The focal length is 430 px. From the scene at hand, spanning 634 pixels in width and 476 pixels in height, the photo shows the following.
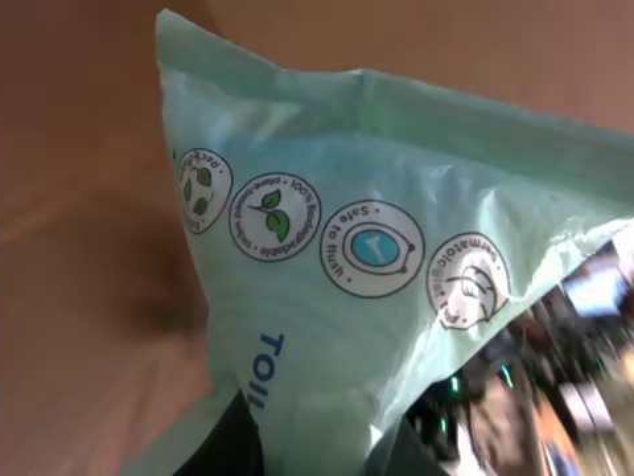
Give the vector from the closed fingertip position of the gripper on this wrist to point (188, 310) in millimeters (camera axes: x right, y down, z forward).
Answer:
(-159, 57, 439)

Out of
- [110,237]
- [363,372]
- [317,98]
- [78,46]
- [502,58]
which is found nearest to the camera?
[363,372]

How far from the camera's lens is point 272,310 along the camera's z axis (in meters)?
0.08

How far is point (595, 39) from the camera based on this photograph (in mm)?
678

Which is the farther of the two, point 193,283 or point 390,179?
point 193,283

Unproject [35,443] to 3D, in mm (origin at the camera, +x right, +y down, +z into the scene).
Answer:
(-237, 172, 348)

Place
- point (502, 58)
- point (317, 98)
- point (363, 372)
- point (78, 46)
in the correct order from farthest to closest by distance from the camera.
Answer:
point (502, 58) → point (78, 46) → point (317, 98) → point (363, 372)

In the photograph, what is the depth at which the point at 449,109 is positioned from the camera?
90 mm

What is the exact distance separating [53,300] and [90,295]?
0.124ft

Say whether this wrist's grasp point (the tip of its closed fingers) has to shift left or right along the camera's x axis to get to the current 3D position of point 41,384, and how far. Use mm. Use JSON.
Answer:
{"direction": "left", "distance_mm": 241}

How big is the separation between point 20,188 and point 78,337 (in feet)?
0.53

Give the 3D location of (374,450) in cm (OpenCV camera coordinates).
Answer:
(0.8, 3.0, 6.1)

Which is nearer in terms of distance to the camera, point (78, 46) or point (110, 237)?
point (110, 237)

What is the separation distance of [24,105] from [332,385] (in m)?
0.53

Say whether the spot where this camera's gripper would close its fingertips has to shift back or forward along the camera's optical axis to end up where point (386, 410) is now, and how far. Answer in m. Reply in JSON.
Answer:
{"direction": "back", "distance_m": 0.025}

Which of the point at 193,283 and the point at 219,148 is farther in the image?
the point at 193,283

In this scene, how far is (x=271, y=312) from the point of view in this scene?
8.0 centimetres

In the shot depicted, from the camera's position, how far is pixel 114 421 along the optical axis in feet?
1.34

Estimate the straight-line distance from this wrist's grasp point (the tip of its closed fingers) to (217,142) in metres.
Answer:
0.06

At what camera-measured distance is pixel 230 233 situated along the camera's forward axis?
0.09 m

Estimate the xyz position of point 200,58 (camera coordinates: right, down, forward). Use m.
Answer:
(-0.030, -0.046, 0.109)

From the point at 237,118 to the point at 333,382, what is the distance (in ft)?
0.21

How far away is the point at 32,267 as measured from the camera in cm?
40.0

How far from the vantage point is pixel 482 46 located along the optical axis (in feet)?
2.39

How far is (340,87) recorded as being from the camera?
0.303ft

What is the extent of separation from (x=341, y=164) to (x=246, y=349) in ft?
0.14

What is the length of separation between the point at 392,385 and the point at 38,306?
0.42 metres
